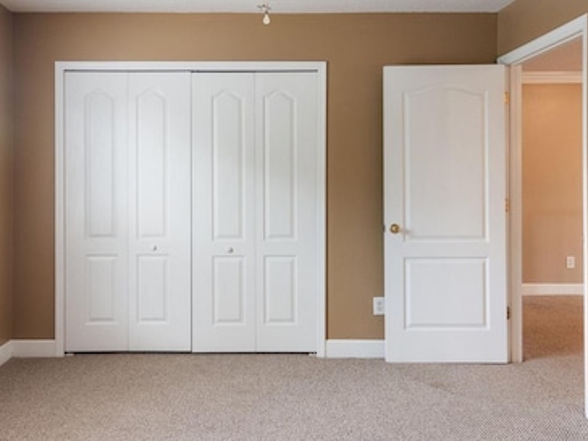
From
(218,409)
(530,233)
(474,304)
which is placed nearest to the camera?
(218,409)

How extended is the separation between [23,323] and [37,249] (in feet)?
1.75

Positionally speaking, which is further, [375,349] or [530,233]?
[530,233]

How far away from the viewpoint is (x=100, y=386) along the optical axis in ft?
8.89

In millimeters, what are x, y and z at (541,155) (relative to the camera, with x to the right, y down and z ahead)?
(2744, -734, 4941)

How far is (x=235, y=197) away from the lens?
3132 mm

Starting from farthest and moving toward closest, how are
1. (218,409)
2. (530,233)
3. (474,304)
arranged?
1. (530,233)
2. (474,304)
3. (218,409)

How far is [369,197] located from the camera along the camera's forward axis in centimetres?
317

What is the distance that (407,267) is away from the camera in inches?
121

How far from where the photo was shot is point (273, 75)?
10.1 ft

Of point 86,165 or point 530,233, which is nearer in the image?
point 86,165

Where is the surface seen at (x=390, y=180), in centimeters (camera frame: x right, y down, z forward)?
(65, -29, 302)

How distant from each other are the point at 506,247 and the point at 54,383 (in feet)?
9.94

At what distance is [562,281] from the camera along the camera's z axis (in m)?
5.04

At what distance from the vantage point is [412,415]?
2.43 meters

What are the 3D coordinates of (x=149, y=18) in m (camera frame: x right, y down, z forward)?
(-1.02, -1.43, 2.99)

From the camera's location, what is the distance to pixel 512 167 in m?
3.05

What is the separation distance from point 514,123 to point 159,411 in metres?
2.87

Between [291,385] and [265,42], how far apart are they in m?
2.28

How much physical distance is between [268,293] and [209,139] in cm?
118

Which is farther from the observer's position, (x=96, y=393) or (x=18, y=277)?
(x=18, y=277)

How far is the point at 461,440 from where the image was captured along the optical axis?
7.30 ft

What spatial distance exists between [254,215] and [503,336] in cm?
188
